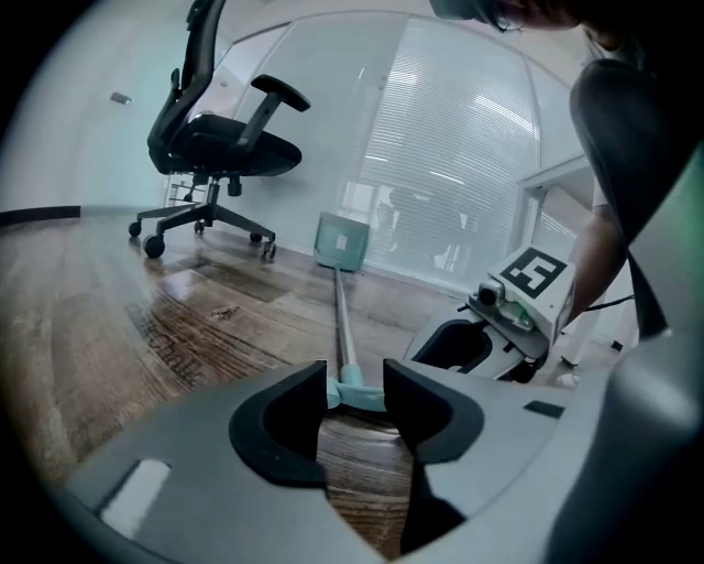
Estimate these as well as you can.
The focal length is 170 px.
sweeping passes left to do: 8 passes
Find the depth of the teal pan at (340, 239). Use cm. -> about 75.7 cm
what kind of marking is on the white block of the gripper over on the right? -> it has a square black and white marker pattern on it.
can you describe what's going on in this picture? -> it's an indoor room with a wood-look floor, a black office chair on wheels and a long-handled teal dustpan, with its handle end by the near gripper's jaws. a person is partly in view on the right, next to a second gripper with a black and white marker on it. behind them are glass panels, some with blinds.
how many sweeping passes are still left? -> there are 8 passes left.
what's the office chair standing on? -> it's standing on the wood-look floor.
